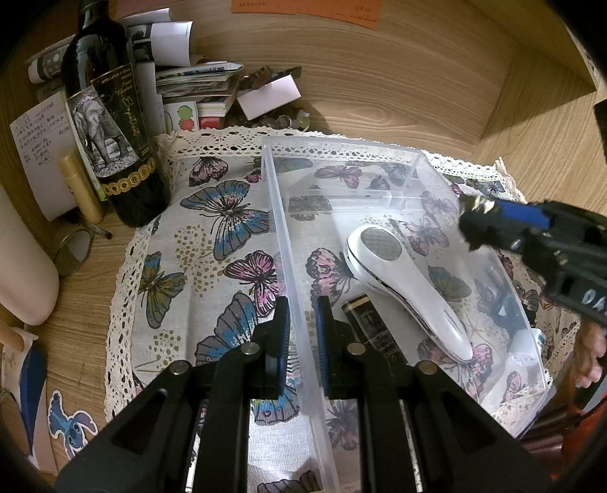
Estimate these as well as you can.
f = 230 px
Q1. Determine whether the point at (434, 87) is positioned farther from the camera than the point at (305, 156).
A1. Yes.

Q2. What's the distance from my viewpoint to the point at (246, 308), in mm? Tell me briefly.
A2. Around 162 mm.

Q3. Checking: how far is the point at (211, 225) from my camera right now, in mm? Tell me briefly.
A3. 204 mm or so.

